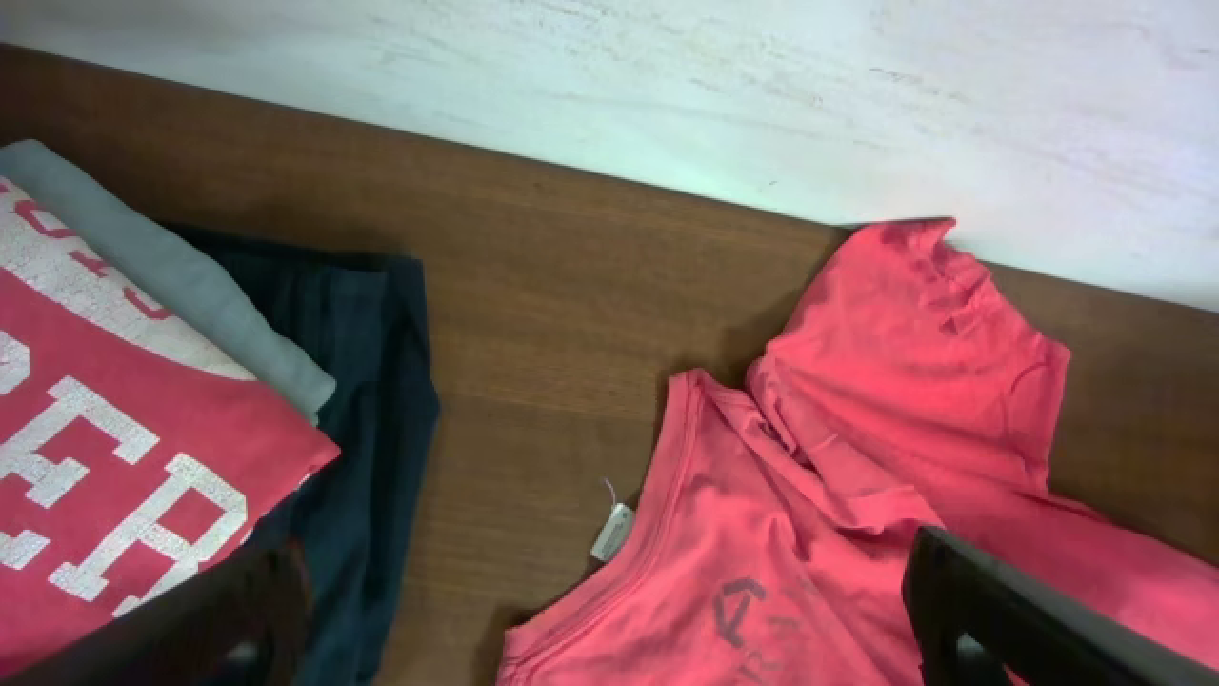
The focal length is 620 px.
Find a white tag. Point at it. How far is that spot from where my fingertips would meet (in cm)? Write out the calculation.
Where the fingertips would meet: at (606, 563), depth: about 9.5 cm
White tag: at (616, 530), depth: about 34.6 cm
Forward = object depth - fingertip depth = 34.6 - 9.5 = 25.1 cm
Right of the fingertips: about 0.3 cm
Down from the fingertips: about 7.0 cm
Distance = sqrt(forward^2 + right^2 + down^2) = sqrt(25.1^2 + 0.3^2 + 7.0^2) = 26.1 cm
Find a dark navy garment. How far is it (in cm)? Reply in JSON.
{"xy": [339, 302], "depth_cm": 28.6}
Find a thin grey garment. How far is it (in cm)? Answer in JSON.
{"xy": [166, 267], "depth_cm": 24.6}
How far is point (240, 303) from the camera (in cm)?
26.0
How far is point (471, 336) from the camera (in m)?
0.35
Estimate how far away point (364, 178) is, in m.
0.35
